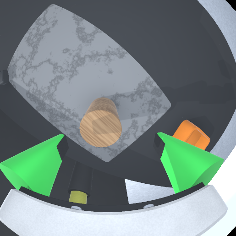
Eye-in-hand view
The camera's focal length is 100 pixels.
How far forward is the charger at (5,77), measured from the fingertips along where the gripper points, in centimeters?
7.6cm more.
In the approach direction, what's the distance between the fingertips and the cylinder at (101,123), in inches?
0.8in from the fingertips.
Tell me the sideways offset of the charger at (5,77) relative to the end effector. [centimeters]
Roughly 25.4cm left.
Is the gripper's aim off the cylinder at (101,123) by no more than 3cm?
Yes.
